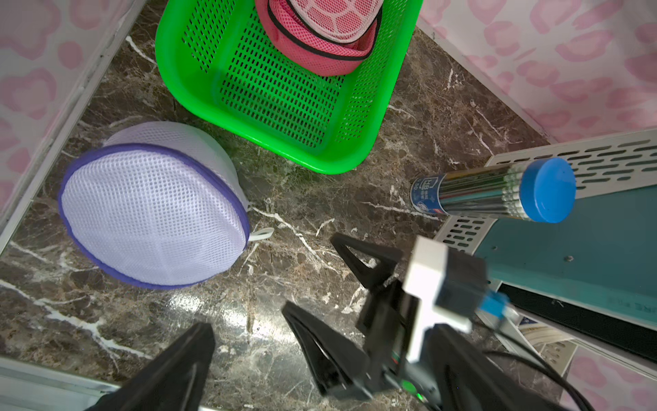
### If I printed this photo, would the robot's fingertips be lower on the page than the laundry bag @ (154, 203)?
Yes

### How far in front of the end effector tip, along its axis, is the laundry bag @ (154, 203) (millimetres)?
125 mm

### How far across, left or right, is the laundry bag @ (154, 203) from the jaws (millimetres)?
Left by 152 mm

